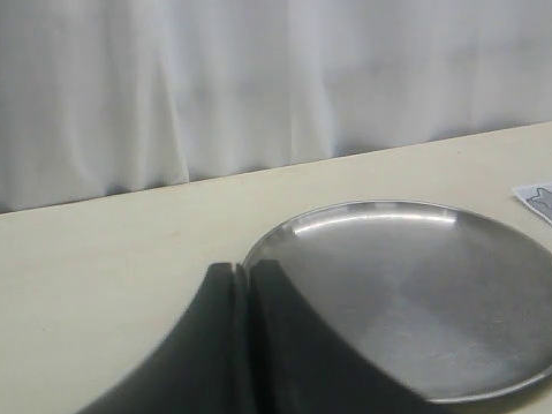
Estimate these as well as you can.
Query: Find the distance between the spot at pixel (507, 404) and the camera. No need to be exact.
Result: Approx. 36cm.
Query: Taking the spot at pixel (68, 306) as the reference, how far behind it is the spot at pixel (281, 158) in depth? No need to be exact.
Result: Approx. 24cm.
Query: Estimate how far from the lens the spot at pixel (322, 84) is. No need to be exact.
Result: Approx. 69cm.
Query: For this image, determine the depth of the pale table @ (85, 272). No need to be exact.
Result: Approx. 53cm.
